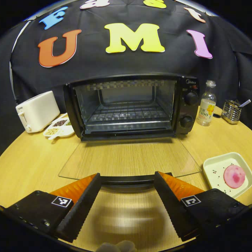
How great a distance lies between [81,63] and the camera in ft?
1.593

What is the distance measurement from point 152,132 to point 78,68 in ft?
1.780

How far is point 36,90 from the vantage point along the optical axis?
50.0cm

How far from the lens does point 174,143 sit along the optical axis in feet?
0.934

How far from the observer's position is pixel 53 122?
43.7cm

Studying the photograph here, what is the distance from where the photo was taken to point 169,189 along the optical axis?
0.092 m

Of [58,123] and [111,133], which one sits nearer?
[111,133]

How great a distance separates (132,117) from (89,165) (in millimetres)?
197

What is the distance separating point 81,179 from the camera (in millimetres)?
117

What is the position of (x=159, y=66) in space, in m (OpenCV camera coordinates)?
(0.182, -0.370, 0.517)

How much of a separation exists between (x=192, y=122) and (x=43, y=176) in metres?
0.420

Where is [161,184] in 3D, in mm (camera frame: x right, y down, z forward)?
(41, 78, 111)

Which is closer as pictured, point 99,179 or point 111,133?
point 99,179

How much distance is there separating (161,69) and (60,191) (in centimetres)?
67.1

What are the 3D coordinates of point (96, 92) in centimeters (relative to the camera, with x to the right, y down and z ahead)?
(-11.4, -14.5, 39.8)

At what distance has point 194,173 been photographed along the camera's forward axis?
18.9 centimetres

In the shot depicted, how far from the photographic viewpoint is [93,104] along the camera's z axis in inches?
14.71

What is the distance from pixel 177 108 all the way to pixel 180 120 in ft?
0.120

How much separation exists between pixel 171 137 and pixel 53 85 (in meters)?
0.662

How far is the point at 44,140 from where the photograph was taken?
33.2 cm

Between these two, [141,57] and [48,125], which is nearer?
[48,125]

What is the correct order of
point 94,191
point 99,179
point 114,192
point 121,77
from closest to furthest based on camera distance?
point 94,191 → point 99,179 → point 114,192 → point 121,77

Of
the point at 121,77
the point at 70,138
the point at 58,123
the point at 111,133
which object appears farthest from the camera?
the point at 58,123
